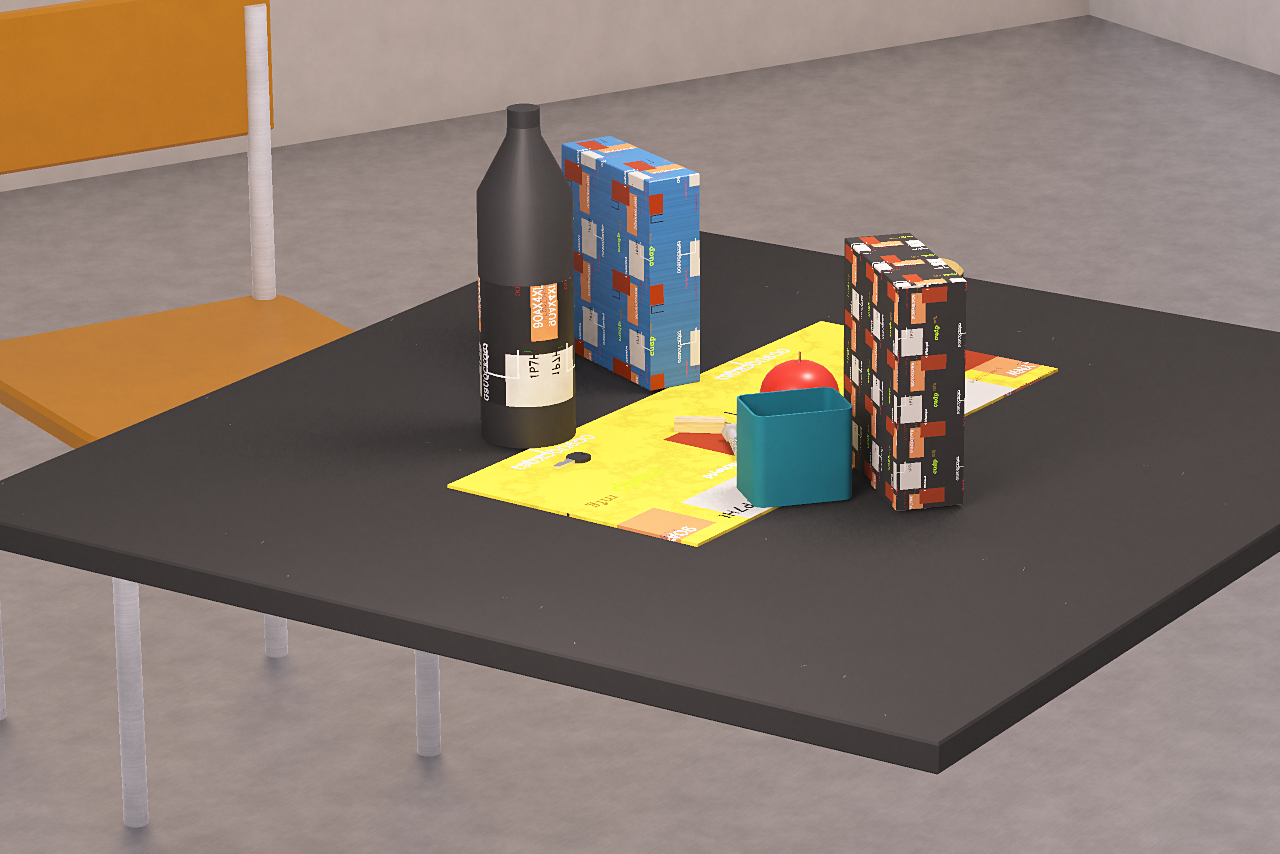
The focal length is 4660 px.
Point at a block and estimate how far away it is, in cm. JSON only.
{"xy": [699, 424], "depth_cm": 431.6}
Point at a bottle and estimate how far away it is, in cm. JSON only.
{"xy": [526, 291], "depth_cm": 423.2}
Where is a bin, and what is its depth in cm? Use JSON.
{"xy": [794, 447], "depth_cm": 410.9}
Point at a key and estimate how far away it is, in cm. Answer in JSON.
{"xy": [573, 459], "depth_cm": 423.8}
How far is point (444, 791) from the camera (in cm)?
534.0
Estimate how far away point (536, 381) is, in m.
4.260
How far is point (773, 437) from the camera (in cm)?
410.1
